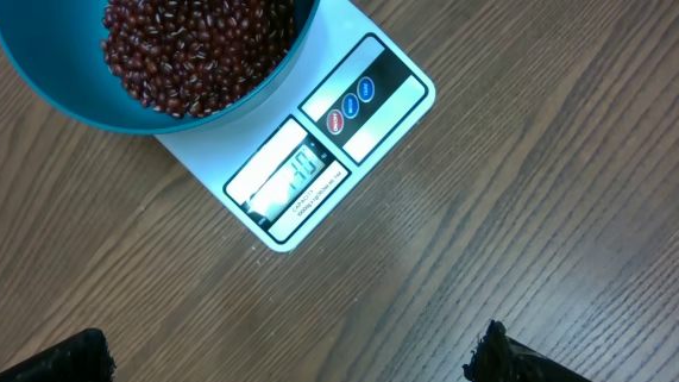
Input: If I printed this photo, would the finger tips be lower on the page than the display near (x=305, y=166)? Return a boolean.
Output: True
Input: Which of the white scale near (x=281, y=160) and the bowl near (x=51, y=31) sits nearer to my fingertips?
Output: The white scale
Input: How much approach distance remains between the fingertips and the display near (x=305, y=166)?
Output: 17.2 centimetres
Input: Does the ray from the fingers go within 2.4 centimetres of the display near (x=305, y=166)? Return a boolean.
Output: True
